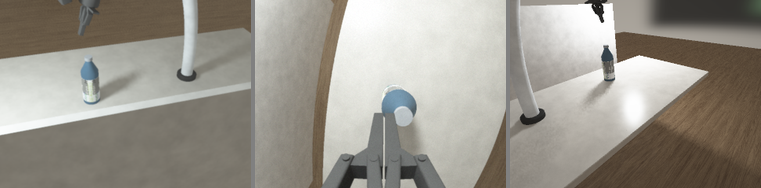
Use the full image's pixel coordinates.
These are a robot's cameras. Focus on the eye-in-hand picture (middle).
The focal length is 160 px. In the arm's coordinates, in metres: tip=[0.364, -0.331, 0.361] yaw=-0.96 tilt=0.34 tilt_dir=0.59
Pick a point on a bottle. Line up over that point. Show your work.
Bottle: at (398, 101)
Spot straight below the gripper: (383, 85)
Gap right in the image ≈ 0.026 m
Gap up in the image ≈ -0.012 m
Image right, in the arm's axes = (cos(yaw), sin(yaw)) = (cos(-0.96), sin(-0.96)) = (0.574, -0.819)
Image up, in the arm's axes = (-sin(yaw), cos(yaw)) = (0.819, 0.574)
Move = gap right × image right + gap up × image up = 0.026 × (0.574, -0.819) + (-0.012) × (0.819, 0.574) = (0.005, -0.028) m
Target = tip + move = (0.364, -0.331) + (0.005, -0.028) = (0.369, -0.359) m
Distance to move = √(0.005² + (-0.028)²) = 0.028 m
Already lined up (within 0.02 m)? 0.028 ≥ 0.02, so no
